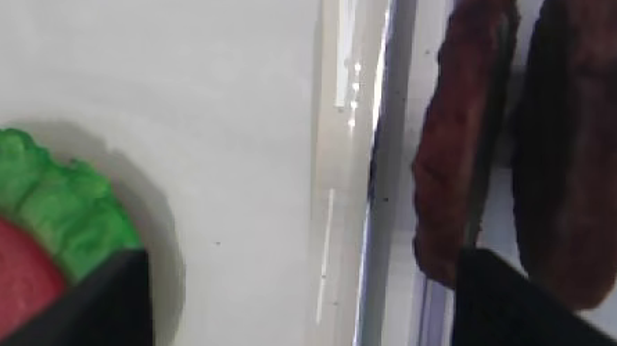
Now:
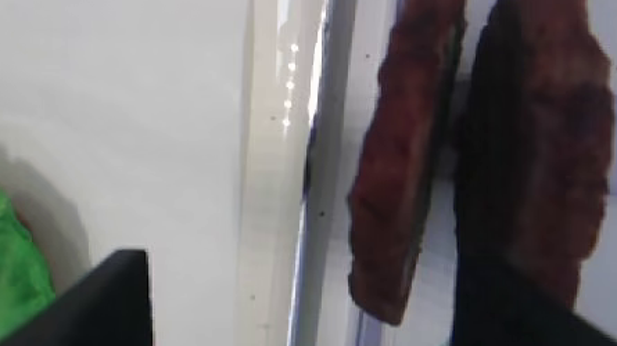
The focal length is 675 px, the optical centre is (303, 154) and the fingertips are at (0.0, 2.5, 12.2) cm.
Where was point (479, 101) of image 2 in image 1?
[532, 88]
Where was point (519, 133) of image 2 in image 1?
[566, 105]
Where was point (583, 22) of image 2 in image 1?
out of view
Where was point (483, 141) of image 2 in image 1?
[536, 123]
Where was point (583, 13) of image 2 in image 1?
out of view
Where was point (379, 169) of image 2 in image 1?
[439, 137]
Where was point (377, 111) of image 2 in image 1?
[437, 87]
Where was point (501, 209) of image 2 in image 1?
[552, 176]
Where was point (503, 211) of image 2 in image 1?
[554, 176]
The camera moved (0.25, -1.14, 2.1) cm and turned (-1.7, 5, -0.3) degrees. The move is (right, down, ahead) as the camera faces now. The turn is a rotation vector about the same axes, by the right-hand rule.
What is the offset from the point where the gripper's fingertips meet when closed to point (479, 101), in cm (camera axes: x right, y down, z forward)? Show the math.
Same point in image 1: (532, 88)
Lens distortion: small
With the camera's turn undone = (532, 88) rotated by (1.7, -5, 0.3) degrees = (469, 71)
Disparity in y = 71 − 101 = -30 px
Pixels from centre = 71 − 154 = -83 px
Depth = (focal length × move down − pixels from centre × move ahead) / disparity = (675 × (-1.14) − (-83) × 2.1) / (-30) = (-769.5 − (-174.3)) / (-30) = -595.2 / (-30) = 19.8 cm
Right of the camera = (x − centre x) × depth / focal length = (479 − 303) × 19.8 / 675 = 5.2 cm
Down from the camera = (y − centre y) × depth / focal length = (101 − 154) × 19.8 / 675 = -1.6 cm
Offset = (right, down, depth) − fingertips = (5.2, -1.6, 19.8) − (0.0, 2.5, 12.2) = (5.2, -4.1, 7.6) cm
Would the fingertips close on that exact spot? no
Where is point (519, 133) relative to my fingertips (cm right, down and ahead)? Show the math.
Same point in image 1: (566, 105)
Lens distortion: small
With the camera's turn undone = (566, 105) rotated by (1.7, -5, 0.3) degrees = (501, 88)
Disparity in y = 88 − 133 = -45 px
Pixels from centre = 88 − 154 = -66 px
Depth = (focal length × move down − pixels from centre × move ahead) / disparity = (675 × (-1.14) − (-66) × 2.1) / (-45) = (-769.5 − (-138.6)) / (-45) = -630.9 / (-45) = 14.0 cm
Right of the camera = (x − centre x) × depth / focal length = (519 − 303) × 14.0 / 675 = 4.5 cm
Down from the camera = (y − centre y) × depth / focal length = (133 − 154) × 14.0 / 675 = -0.4 cm
Offset = (right, down, depth) − fingertips = (4.5, -0.4, 14.0) − (0.0, 2.5, 12.2) = (4.5, -2.9, 1.8) cm
Would the fingertips close on that exact spot? no
